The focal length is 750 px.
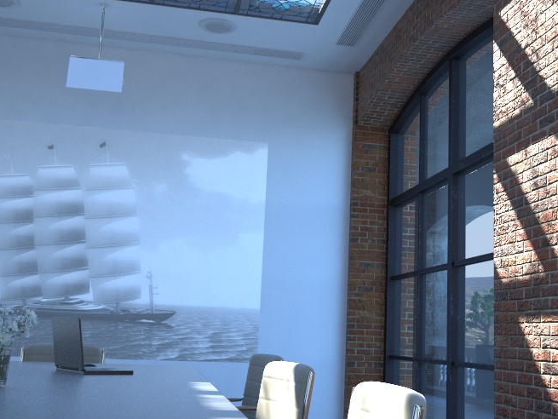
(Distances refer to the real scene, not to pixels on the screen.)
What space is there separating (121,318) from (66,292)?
1.95ft

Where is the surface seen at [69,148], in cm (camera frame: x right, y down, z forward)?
(-215, -63, 794)

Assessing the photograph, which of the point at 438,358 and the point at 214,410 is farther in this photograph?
the point at 438,358

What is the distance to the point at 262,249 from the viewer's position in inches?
318

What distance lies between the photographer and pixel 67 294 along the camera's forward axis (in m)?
7.71

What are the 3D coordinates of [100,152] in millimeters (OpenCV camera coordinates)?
(-1842, -589, 7980)

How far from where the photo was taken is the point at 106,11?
23.8 feet

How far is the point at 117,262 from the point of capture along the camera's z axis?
7.84 meters

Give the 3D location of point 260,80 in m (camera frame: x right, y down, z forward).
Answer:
(-0.20, -1.43, 8.38)

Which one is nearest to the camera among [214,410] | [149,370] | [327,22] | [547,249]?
[214,410]

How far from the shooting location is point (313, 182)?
8.28 m

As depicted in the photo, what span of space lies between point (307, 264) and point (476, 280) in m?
2.53

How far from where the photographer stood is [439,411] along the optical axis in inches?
258

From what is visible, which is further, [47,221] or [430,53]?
[47,221]

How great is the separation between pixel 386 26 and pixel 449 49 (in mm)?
807

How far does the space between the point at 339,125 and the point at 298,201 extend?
994mm

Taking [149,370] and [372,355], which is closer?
[149,370]

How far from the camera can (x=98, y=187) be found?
7.92m

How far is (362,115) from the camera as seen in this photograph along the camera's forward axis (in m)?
8.16

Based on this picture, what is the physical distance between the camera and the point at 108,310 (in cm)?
774

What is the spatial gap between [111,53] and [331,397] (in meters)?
4.33

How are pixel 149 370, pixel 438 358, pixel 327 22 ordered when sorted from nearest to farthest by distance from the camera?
pixel 149 370 < pixel 438 358 < pixel 327 22

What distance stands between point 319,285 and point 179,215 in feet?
5.46
